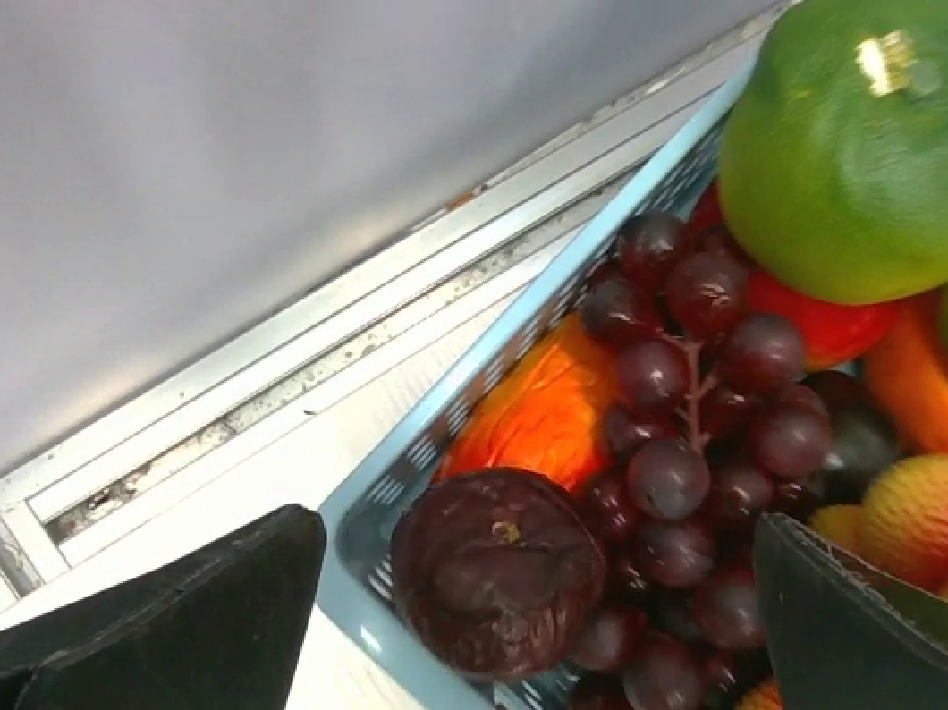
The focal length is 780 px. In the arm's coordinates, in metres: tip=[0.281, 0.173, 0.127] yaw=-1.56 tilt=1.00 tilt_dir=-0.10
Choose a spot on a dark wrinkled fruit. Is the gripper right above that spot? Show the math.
Dark wrinkled fruit: pixel (499, 569)
Going straight down, the gripper lands at: (517, 525)
Gap right in the picture ≈ -0.004 m
Gap up in the picture ≈ -0.010 m
Picture right, in the arm's axes = (cos(yaw), sin(yaw)) = (cos(-1.56), sin(-1.56)) = (0.011, -1.000)
Picture up, in the arm's axes = (-sin(yaw), cos(yaw)) = (1.000, 0.011)
Move = gap right × picture right + gap up × picture up = -0.004 × (0.011, -1.000) + (-0.010) × (1.000, 0.011) = (-0.010, 0.004) m
Goal = tip + move = (0.281, 0.173) + (-0.010, 0.004) = (0.271, 0.177) m
Distance to move = √((-0.010)² + 0.004²) = 0.011 m
Lined up (within 0.02 m)? 0.011 < 0.02, so yes
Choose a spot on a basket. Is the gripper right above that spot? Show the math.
Basket: pixel (405, 600)
Going straight down, the gripper lands at: (517, 525)
Gap right in the picture ≈ -0.025 m
Gap up in the picture ≈ -0.018 m
Picture right, in the arm's axes = (cos(yaw), sin(yaw)) = (cos(-1.56), sin(-1.56)) = (0.011, -1.000)
Picture up, in the arm's axes = (-sin(yaw), cos(yaw)) = (1.000, 0.011)
Move = gap right × picture right + gap up × picture up = -0.025 × (0.011, -1.000) + (-0.018) × (1.000, 0.011) = (-0.018, 0.025) m
Goal = tip + move = (0.281, 0.173) + (-0.018, 0.025) = (0.263, 0.198) m
Distance to move = √((-0.018)² + 0.025²) = 0.031 m
Lined up (within 0.02 m)? 0.031 ≥ 0.02, so no
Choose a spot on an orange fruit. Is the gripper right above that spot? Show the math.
Orange fruit: pixel (537, 408)
Going straight down, the gripper lands at: (517, 525)
Gap right in the picture ≈ 0.009 m
Gap up in the picture ≈ 0.033 m
Picture right, in the arm's axes = (cos(yaw), sin(yaw)) = (cos(-1.56), sin(-1.56)) = (0.011, -1.000)
Picture up, in the arm's axes = (-sin(yaw), cos(yaw)) = (1.000, 0.011)
Move = gap right × picture right + gap up × picture up = 0.009 × (0.011, -1.000) + 0.033 × (1.000, 0.011) = (0.033, -0.009) m
Goal = tip + move = (0.281, 0.173) + (0.033, -0.009) = (0.314, 0.164) m
Distance to move = √(0.033² + (-0.009)²) = 0.034 m
Lined up (within 0.02 m)? 0.034 ≥ 0.02, so no
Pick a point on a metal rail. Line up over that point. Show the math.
Metal rail: pixel (254, 430)
Going straight down, the gripper lands at: (517, 525)
Gap right in the picture ≈ -0.086 m
Gap up in the picture ≈ 0.033 m
Picture right, in the arm's axes = (cos(yaw), sin(yaw)) = (cos(-1.56), sin(-1.56)) = (0.011, -1.000)
Picture up, in the arm's axes = (-sin(yaw), cos(yaw)) = (1.000, 0.011)
Move = gap right × picture right + gap up × picture up = -0.086 × (0.011, -1.000) + 0.033 × (1.000, 0.011) = (0.032, 0.086) m
Goal = tip + move = (0.281, 0.173) + (0.032, 0.086) = (0.313, 0.259) m
Distance to move = √(0.032² + 0.086²) = 0.092 m
Already lined up (within 0.02 m)? 0.092 ≥ 0.02, so no
